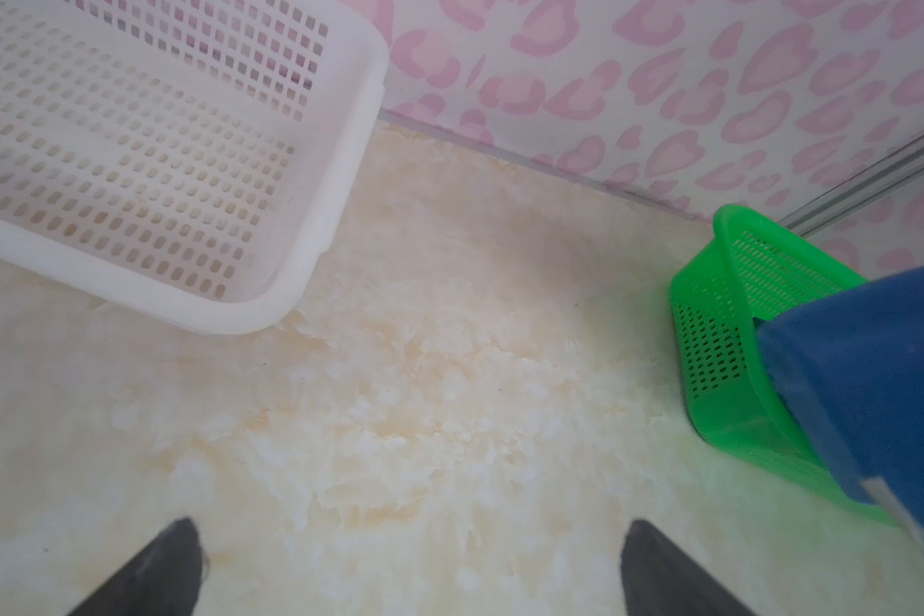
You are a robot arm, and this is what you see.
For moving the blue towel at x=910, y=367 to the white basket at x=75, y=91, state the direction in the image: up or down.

Up

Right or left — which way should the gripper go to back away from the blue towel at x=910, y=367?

Left

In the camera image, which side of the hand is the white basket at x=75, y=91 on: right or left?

Left

